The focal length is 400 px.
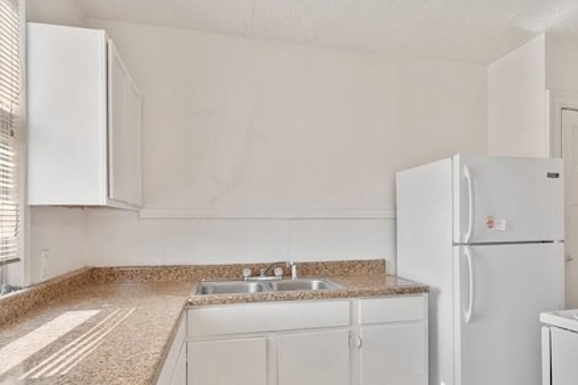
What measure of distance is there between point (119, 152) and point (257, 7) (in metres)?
1.17

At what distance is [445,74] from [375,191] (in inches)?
42.9

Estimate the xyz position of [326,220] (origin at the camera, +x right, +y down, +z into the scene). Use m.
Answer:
(0.27, 0.21, 2.77)

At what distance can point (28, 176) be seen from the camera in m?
1.76

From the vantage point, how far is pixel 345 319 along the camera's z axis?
2084mm

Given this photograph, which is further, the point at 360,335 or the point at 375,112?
the point at 375,112

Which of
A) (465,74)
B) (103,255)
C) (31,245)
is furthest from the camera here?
(465,74)

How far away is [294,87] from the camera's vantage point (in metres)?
2.82

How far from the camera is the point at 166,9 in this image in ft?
8.17

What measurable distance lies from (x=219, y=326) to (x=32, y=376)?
1.05m

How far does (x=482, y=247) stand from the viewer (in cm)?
208

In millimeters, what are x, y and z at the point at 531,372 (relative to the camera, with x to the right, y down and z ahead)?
(1398, 1040, 2115)

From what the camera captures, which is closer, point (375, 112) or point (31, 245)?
point (31, 245)

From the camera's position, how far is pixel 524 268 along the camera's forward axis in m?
2.13

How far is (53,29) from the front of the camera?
1.81m

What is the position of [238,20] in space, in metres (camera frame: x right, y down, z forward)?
(-0.30, -1.06, 2.57)

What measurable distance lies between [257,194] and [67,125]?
1.20 m

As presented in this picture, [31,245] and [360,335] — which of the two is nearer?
[31,245]

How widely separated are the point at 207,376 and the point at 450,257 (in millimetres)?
1429

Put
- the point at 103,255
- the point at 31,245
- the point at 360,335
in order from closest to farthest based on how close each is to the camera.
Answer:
the point at 31,245 → the point at 360,335 → the point at 103,255

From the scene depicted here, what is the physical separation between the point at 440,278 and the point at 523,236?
519 millimetres

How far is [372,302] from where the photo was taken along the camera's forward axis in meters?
2.12

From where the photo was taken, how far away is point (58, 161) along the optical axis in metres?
1.78
